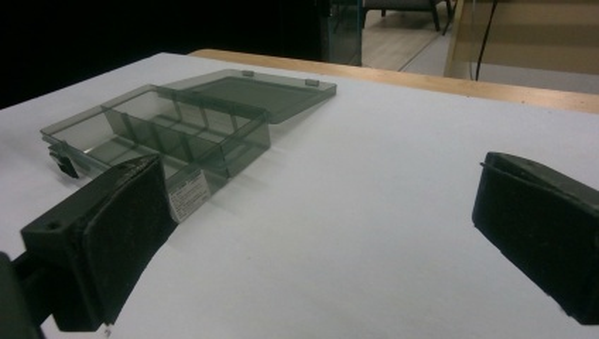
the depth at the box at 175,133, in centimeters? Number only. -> 28.6
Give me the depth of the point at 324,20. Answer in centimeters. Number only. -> 132.7
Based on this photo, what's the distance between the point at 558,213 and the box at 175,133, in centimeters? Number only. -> 28.2
